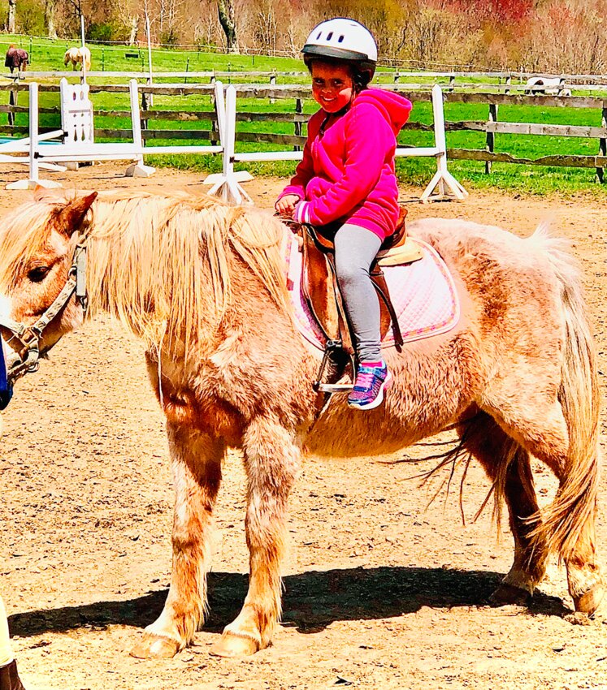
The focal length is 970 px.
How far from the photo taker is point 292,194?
3953 mm

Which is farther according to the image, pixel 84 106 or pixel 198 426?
pixel 84 106

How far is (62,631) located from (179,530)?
0.67 m

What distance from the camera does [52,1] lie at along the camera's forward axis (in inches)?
2205

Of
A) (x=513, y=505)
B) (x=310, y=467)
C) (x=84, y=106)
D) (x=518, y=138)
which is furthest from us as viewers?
(x=518, y=138)

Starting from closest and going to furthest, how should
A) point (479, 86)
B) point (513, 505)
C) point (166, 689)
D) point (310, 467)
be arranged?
point (166, 689)
point (513, 505)
point (310, 467)
point (479, 86)

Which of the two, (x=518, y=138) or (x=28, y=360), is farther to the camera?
(x=518, y=138)

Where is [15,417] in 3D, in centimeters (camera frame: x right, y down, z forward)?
(-195, 49, 656)

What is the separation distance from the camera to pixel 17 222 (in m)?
3.42

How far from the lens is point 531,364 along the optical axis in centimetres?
407

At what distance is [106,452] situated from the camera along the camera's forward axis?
19.7 ft

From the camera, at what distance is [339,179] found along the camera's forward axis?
3.68 metres

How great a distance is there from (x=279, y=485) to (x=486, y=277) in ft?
4.14

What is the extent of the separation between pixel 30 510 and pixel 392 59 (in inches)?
1736

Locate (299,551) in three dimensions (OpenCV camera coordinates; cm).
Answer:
(-2, 102, 479)

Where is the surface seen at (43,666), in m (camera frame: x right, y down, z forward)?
(-0.96, 1.19, 3.57)

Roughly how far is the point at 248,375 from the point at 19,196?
1139 cm

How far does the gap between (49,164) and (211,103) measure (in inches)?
516

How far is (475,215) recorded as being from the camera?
12.7 meters

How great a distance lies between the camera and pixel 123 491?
5461 millimetres

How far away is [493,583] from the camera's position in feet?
14.9

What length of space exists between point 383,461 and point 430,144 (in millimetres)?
16435

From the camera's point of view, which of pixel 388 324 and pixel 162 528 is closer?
pixel 388 324
